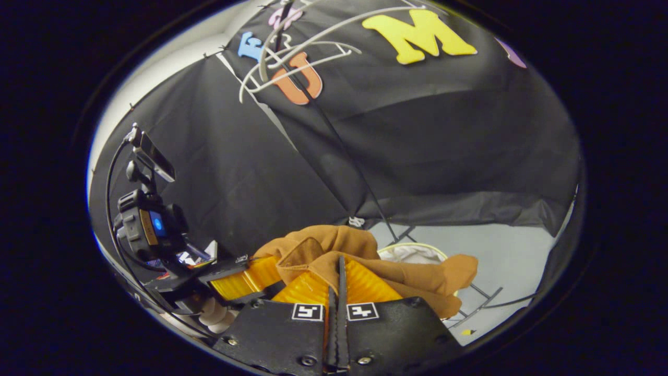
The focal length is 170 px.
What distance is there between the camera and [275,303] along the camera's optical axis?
2.59 inches

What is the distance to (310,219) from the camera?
112.6cm

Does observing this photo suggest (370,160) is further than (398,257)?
Yes

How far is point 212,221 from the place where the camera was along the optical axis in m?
0.90

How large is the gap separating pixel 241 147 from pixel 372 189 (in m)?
0.85

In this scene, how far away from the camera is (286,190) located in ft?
3.31

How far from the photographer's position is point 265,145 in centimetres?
84.0

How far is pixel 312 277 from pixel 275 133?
90.4 centimetres

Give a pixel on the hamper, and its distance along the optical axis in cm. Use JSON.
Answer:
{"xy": [412, 254], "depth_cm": 50.9}

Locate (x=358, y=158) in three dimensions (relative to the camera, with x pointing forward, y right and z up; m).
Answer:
(0.872, 0.126, 0.204)

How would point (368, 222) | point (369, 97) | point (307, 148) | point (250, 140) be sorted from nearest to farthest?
point (369, 97)
point (250, 140)
point (307, 148)
point (368, 222)

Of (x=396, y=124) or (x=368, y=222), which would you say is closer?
(x=396, y=124)

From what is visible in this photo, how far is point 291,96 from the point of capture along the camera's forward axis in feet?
2.38

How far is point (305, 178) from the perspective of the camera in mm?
1008

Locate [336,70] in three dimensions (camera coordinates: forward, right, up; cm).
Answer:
(52.2, 0.7, 57.3)

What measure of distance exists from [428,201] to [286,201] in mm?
898

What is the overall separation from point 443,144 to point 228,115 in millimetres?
1110

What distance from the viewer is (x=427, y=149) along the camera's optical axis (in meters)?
0.65
